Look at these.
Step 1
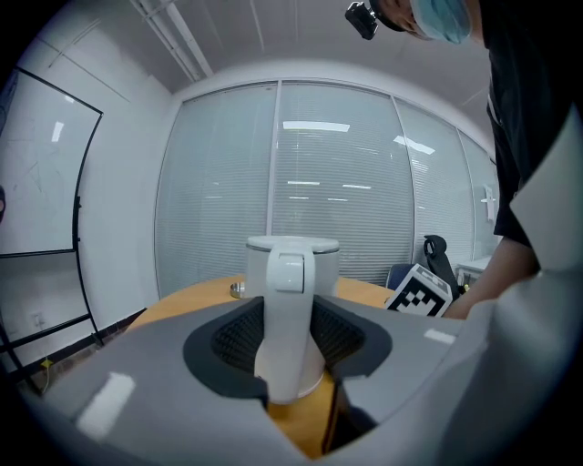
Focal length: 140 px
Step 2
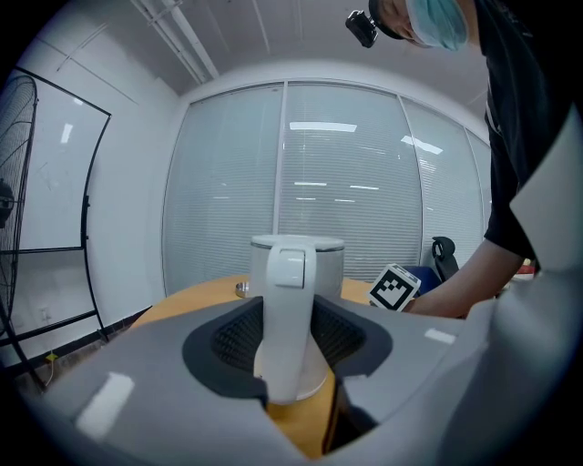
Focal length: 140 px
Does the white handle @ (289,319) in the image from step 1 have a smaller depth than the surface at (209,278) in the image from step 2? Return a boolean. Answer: True
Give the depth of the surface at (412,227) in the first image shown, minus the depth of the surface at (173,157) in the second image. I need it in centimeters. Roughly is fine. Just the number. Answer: -13
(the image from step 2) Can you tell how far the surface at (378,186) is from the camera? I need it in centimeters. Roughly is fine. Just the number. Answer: 86
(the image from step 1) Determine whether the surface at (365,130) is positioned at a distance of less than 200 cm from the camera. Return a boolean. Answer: True
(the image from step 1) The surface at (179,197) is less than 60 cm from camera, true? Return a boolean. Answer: False
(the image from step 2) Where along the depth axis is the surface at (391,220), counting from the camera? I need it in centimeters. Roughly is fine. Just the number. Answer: 85
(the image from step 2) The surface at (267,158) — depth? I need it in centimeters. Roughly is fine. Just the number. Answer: 92
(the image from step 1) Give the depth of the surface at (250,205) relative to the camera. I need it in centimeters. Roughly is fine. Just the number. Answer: 91
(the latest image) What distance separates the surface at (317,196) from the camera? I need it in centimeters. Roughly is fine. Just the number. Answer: 90
